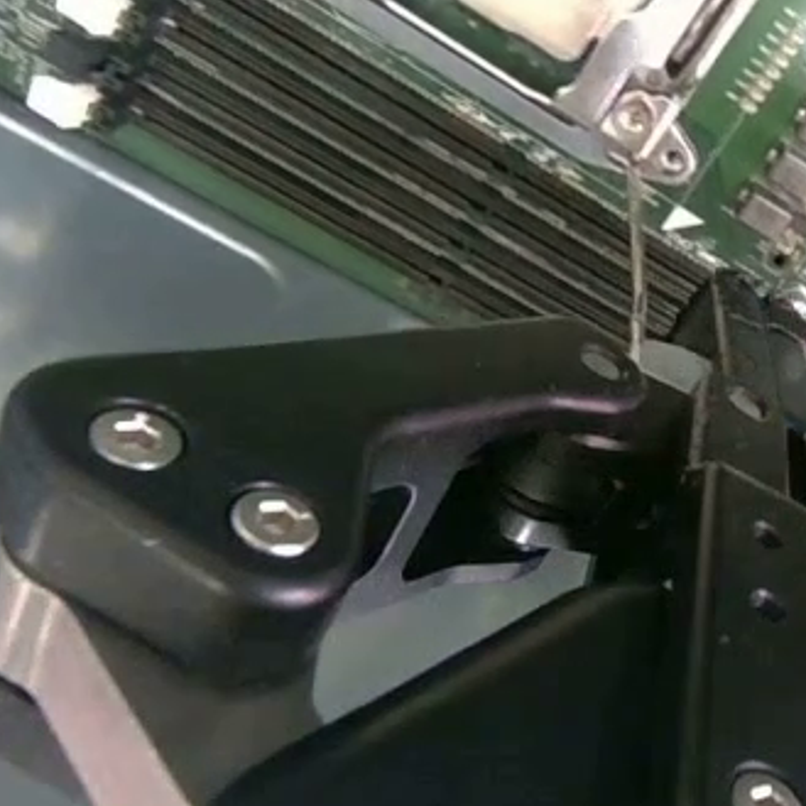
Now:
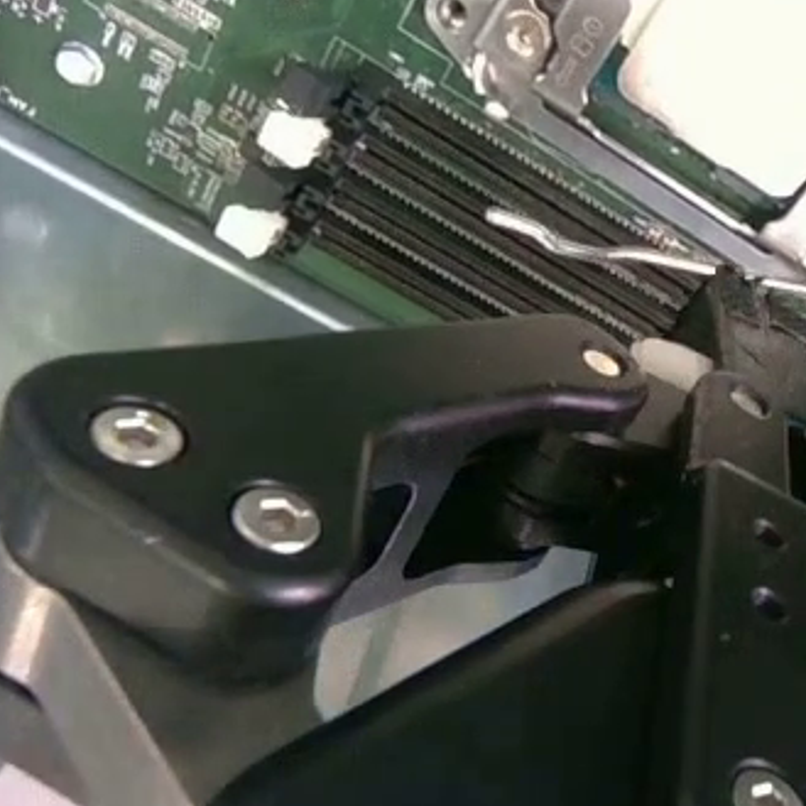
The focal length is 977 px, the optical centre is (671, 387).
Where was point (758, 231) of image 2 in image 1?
[553, 98]
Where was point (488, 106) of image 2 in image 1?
out of view
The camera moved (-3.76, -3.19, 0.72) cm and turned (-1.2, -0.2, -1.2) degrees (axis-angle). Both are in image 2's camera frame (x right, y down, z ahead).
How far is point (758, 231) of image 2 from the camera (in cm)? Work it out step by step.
In image 1: (553, 98)
Lens distortion: small
Corrected for the turn = (553, 98) rotated by (1.2, 0.2, 1.2) degrees = (562, 73)
Shift in x = 562 - 758 = -196 px
Pixels from centre = 562 - 671 = -109 px
Depth = (focal length * move right - pixels from centre * move ahead) / shift = (977 * (-3.76) - (-109) * 0.72) / (-196) = (-3673.52 - (-78.48)) / (-196) = -3595.04 / (-196) = 18.3 cm
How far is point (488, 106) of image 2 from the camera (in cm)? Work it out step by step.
In image 1: out of view, so can't triangulate
Estimated depth: about 17.3 cm
